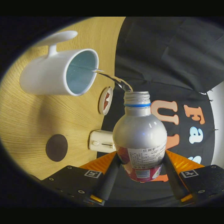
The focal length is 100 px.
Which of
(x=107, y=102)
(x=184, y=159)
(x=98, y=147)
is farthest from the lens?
(x=107, y=102)

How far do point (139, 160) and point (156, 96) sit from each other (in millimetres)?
985

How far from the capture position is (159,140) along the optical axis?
0.09 metres

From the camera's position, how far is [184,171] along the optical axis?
2.28 inches

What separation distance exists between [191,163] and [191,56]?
3.268ft

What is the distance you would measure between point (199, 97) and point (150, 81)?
2.165 feet

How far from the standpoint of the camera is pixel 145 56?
2.474 feet

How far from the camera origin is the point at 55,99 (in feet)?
0.73

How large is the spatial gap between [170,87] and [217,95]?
4.098 ft

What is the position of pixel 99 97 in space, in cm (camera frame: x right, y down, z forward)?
(-8.0, -9.9, 62.3)

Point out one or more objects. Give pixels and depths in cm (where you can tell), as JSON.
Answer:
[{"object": "dark round disc", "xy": [56, 147], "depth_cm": 24.3}, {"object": "wooden desk", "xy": [30, 118]}, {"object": "round coaster", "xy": [106, 100]}, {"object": "thin clear stream", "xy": [116, 80]}, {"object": "small cream-coloured box", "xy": [101, 141], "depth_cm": 56.9}, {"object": "bottle", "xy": [140, 136], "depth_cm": 9.1}]

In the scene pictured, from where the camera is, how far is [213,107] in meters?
1.06

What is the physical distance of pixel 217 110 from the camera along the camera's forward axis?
1025 millimetres

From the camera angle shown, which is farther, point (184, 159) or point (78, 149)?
point (78, 149)

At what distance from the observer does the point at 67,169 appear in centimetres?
8.0

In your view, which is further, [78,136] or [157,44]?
[157,44]

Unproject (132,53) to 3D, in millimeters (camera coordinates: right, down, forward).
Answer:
(141, -602, 751)

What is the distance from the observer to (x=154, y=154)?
0.09 m
